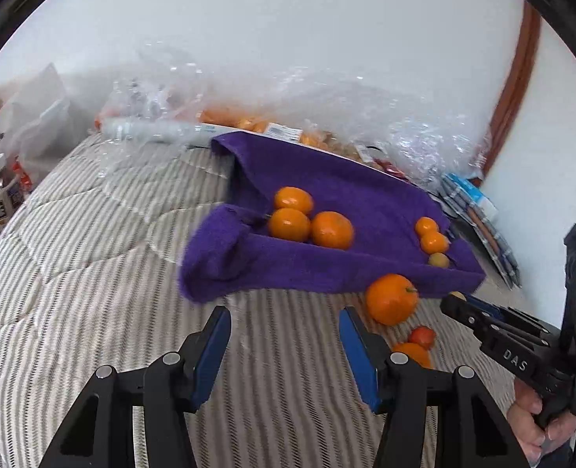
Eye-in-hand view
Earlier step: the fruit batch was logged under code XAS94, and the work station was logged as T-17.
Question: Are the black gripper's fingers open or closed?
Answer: The gripper's fingers are open.

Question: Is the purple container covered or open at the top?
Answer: The purple container is open at the top.

Question: pixel 325,399 vs pixel 190,386, which is further away
Answer: Pixel 325,399.

Question: depth of pixel 271,439
Answer: 0.094 m.

Question: Distance from camera to pixel 289,234 minus distance to the large orange at 392,299: what is it?
Answer: 0.030 m.

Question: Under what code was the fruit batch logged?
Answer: XAS94

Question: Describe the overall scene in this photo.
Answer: A purple container holding some round orange fruits sits on a table with a beige checked covering, and more round fruits lie on the table in front of it. Clear plastic bags are gathered behind the container. Black gripper fingers show at the bottom, and a hand is at the right edge.

